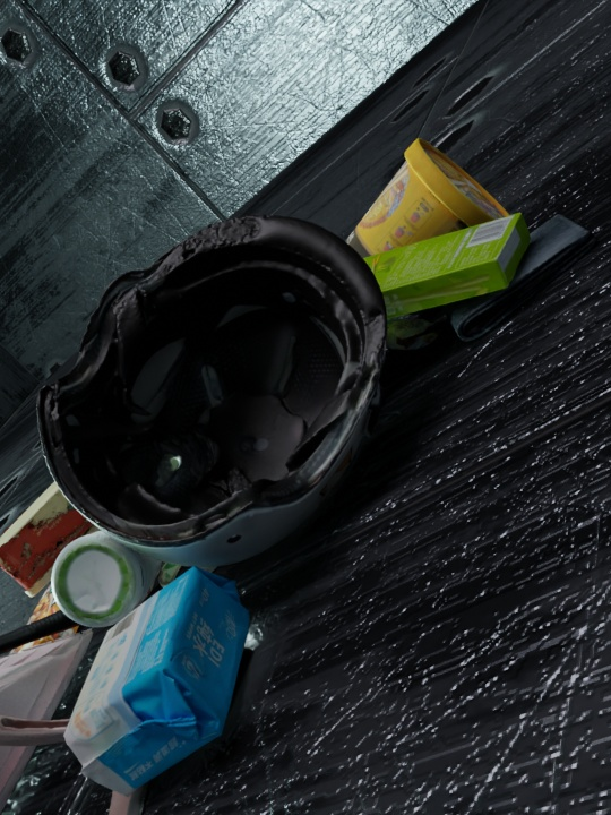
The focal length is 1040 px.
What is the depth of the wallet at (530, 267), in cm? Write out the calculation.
Endpoints: (453, 331), (574, 221)
Physical size: about 12.6 cm
Size in pixels = sqrt((574 - 453)^2 + (331 - 221)^2) = 164 px
Distance = focal length * physical size / size in pixels = 1040 * 12.6 / 164 = 79.9 cm
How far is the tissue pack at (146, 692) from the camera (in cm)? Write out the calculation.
Endpoints: (209, 571), (115, 792)
Physical size: about 14.8 cm
Size in pixels = sqrt((209 - 115)^2 + (792 - 571)^2) = 240 px
Distance = focal length * physical size / size in pixels = 1040 * 14.8 / 240 = 64.1 cm
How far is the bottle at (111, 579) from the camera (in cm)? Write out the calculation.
Endpoints: (58, 555), (143, 601)
Physical size: about 7.8 cm
Size in pixels = sqrt((143 - 58)^2 + (601 - 555)^2) = 97 px
Distance = focal length * physical size / size in pixels = 1040 * 7.8 / 97 = 83.6 cm
